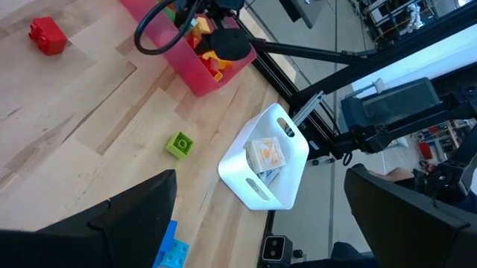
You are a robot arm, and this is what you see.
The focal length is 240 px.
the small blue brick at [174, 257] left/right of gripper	left
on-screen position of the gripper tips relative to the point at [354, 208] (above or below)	above
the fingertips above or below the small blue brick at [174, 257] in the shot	above
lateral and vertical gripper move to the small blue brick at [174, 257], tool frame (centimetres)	left by 9.6, down by 19.9
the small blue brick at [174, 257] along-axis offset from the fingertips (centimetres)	14.2
